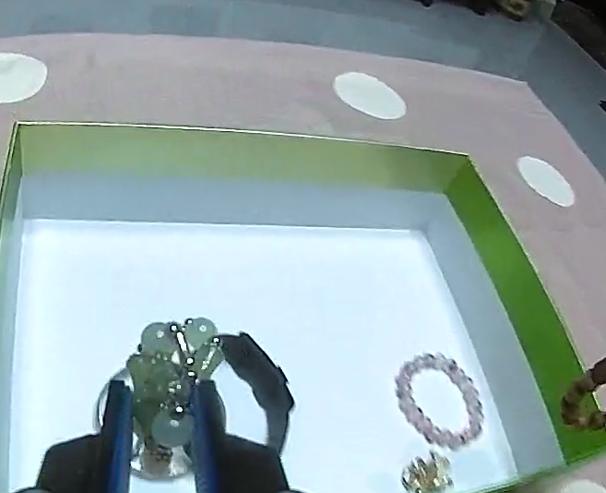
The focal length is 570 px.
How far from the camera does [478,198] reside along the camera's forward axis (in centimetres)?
34.8

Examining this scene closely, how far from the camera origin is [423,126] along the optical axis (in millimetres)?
513

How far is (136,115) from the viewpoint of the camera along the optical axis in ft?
1.308

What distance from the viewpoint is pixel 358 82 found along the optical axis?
0.532 m

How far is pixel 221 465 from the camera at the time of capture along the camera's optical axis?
90mm

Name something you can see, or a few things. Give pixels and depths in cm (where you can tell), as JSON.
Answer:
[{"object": "pink bead bracelet", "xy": [438, 402]}, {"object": "shallow green box", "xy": [509, 240], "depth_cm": 32.1}, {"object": "black watch strap", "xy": [266, 383], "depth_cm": 27.2}, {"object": "green bead bracelet", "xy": [173, 355]}]

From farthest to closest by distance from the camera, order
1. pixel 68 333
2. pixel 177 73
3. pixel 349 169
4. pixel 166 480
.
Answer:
pixel 177 73 → pixel 349 169 → pixel 68 333 → pixel 166 480

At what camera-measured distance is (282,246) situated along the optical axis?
351 millimetres

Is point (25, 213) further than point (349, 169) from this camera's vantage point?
No

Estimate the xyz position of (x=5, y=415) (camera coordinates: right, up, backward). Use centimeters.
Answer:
(-12.5, -7.5, -21.3)

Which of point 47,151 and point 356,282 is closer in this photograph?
point 47,151

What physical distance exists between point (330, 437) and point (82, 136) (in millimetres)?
198

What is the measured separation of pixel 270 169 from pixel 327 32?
57.51 inches

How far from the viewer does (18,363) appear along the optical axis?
0.244 metres

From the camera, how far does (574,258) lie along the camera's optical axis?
18.10 inches

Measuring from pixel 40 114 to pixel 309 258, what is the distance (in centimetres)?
21.7

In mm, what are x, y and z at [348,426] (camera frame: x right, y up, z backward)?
(26, -92, -283)

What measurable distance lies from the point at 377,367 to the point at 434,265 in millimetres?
102
